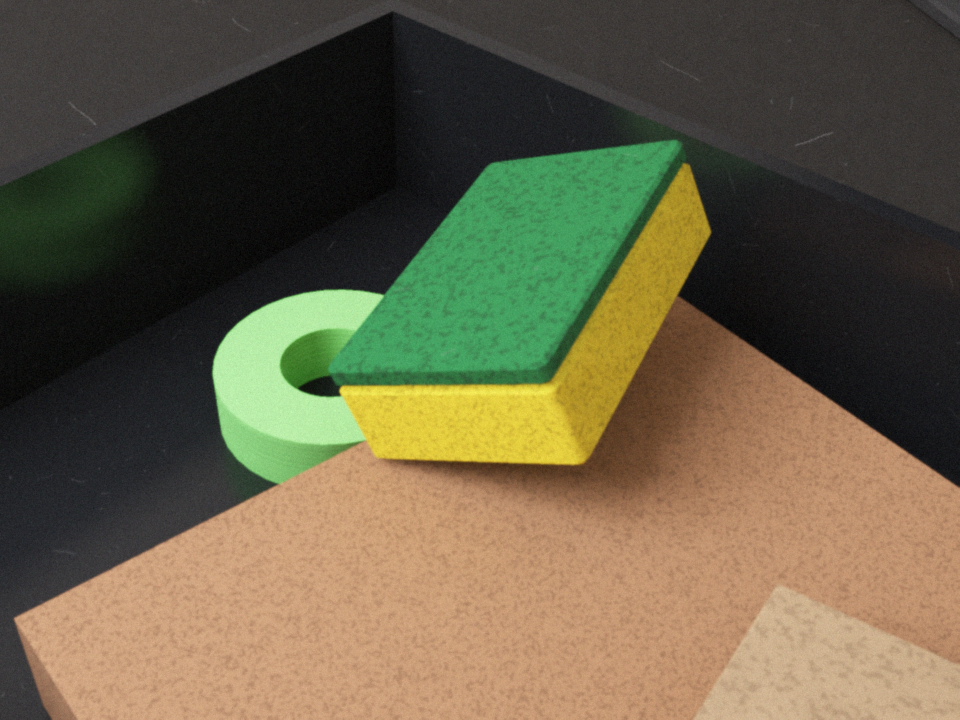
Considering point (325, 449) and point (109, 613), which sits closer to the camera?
point (109, 613)

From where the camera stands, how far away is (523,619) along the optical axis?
0.285 metres

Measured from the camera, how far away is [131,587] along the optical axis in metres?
0.290

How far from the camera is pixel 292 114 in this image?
1.394 ft

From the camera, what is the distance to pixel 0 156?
50.2 centimetres

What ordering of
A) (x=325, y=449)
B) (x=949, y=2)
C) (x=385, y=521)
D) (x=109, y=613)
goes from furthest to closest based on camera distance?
(x=949, y=2) → (x=325, y=449) → (x=385, y=521) → (x=109, y=613)

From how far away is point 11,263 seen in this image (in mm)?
364

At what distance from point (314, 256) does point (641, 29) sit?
0.238m

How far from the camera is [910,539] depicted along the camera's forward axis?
307 mm

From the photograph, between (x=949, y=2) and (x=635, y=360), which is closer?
(x=635, y=360)

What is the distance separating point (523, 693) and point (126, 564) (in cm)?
9.8

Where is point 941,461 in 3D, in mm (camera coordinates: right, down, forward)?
(137, 30, 375)

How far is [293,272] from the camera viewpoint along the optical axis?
1.452 ft

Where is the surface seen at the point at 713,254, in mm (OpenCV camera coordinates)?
(73, -33, 395)

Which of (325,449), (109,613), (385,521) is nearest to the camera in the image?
(109,613)

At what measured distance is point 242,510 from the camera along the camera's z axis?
309 millimetres

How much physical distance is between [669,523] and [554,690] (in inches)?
2.27

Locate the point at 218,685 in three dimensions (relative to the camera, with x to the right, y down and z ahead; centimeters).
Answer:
(-5.6, 7.0, 27.0)

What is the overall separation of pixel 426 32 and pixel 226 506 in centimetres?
18.0

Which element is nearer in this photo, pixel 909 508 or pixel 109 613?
pixel 109 613

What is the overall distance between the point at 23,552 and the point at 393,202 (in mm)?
198

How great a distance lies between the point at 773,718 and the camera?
229 millimetres

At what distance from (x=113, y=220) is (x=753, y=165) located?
7.61 inches
